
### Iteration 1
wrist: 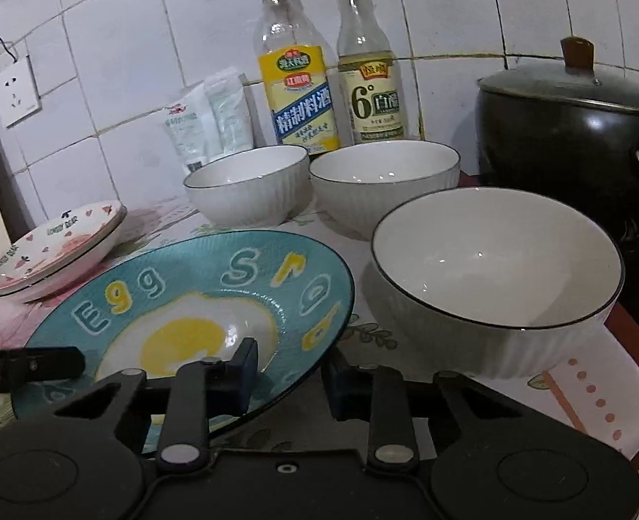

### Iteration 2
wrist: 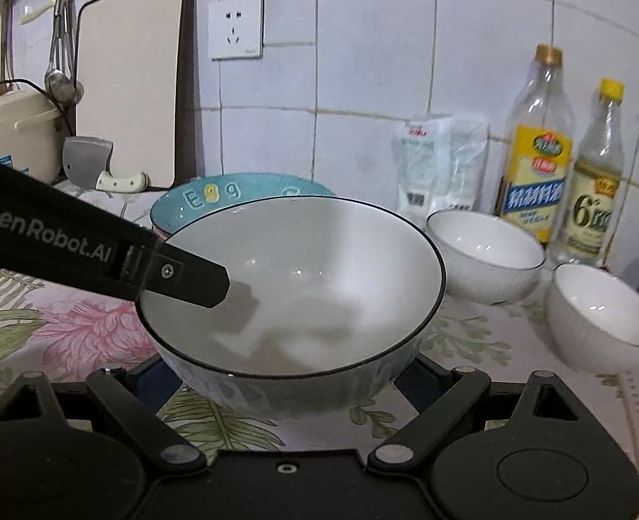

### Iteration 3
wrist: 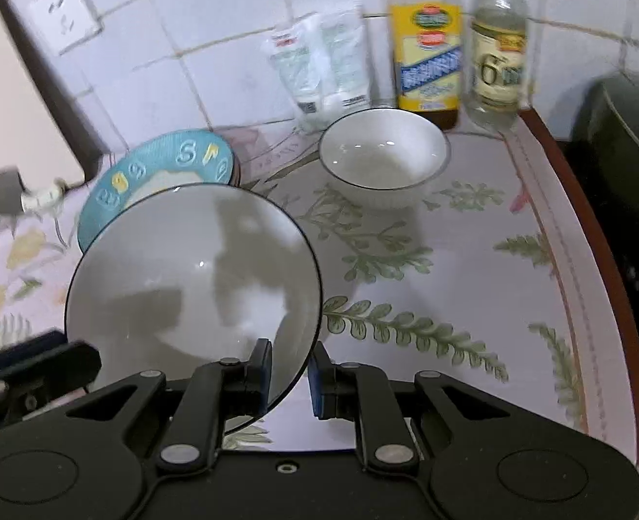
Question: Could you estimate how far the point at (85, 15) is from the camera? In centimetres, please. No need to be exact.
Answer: Estimated at 30 centimeters.

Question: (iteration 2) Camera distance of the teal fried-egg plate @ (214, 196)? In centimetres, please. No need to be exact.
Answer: The camera is 43 centimeters from the teal fried-egg plate @ (214, 196).

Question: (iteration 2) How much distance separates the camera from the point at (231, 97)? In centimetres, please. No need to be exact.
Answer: Roughly 49 centimeters.

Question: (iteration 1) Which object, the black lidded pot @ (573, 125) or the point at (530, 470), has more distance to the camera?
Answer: It would be the black lidded pot @ (573, 125).

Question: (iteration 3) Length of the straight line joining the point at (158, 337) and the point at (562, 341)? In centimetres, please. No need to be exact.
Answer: I get 29 centimeters.

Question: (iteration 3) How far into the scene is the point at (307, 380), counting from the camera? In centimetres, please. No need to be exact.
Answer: I'd say 26 centimeters.

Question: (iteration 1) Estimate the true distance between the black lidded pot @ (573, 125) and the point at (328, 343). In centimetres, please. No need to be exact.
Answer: Roughly 26 centimeters.

